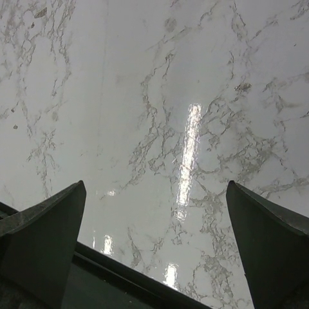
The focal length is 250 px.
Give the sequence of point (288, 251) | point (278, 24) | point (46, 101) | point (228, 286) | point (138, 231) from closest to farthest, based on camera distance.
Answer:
point (288, 251) → point (278, 24) → point (228, 286) → point (138, 231) → point (46, 101)

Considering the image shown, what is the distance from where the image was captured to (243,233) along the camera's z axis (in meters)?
0.123

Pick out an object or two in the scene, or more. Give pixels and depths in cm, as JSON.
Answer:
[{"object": "dark strip", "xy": [147, 286], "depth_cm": 30.6}]

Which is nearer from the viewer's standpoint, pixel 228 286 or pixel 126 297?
pixel 228 286

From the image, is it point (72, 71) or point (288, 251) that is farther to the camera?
point (72, 71)

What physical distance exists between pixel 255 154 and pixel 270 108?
0.134ft

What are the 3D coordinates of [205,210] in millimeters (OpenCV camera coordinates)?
(52, 56, 252)

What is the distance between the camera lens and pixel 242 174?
22.9cm

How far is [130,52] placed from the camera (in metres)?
0.271

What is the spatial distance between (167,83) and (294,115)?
121mm

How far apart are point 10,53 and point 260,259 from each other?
0.418 m

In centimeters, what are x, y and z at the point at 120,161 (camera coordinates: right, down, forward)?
(-4.0, 0.8, 29.7)

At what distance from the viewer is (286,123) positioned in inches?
8.11

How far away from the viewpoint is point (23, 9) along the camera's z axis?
34.5cm

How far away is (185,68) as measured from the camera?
0.243 metres

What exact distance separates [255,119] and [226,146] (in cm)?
3.5

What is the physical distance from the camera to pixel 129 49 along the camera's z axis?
0.271 metres

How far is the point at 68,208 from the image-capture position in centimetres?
12.3
